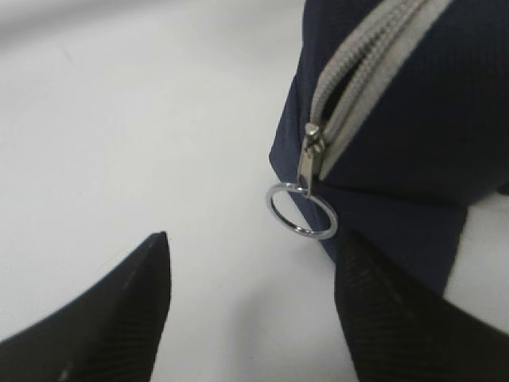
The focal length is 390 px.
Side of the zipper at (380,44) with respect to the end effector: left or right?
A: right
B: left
A: right
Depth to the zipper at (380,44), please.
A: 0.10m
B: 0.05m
A: 0.10m
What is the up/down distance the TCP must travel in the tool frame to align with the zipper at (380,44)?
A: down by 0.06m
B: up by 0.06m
B: up by 0.06m
